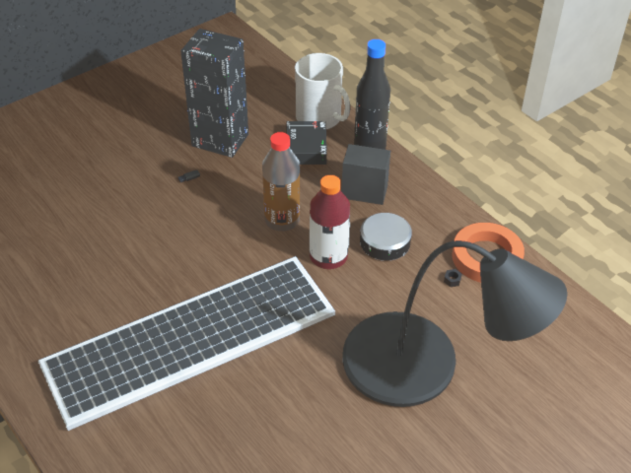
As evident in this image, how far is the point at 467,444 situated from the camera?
132.9 cm

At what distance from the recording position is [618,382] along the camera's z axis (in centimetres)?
140.3

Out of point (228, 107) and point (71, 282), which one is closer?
point (71, 282)

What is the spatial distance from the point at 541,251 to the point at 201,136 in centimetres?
140.7

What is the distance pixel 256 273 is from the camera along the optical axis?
5.008ft

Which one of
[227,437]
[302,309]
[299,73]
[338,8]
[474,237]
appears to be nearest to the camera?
[227,437]

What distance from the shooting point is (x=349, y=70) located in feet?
11.169

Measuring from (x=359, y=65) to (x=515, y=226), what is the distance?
92.0cm

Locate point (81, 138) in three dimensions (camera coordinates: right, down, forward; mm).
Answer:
(-438, -184, 1771)

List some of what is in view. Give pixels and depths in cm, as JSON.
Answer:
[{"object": "bottle", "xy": [373, 100], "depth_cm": 163.8}]

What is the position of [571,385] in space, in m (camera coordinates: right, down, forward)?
(0.378, 0.221, 1.398)

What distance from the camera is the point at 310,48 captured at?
3493 mm

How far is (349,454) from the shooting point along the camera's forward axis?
4.322 ft

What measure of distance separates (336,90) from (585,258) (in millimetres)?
1341

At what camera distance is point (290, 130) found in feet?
5.737

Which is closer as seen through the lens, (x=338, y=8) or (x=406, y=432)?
(x=406, y=432)

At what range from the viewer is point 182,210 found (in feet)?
5.391

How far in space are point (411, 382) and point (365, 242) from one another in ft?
0.904
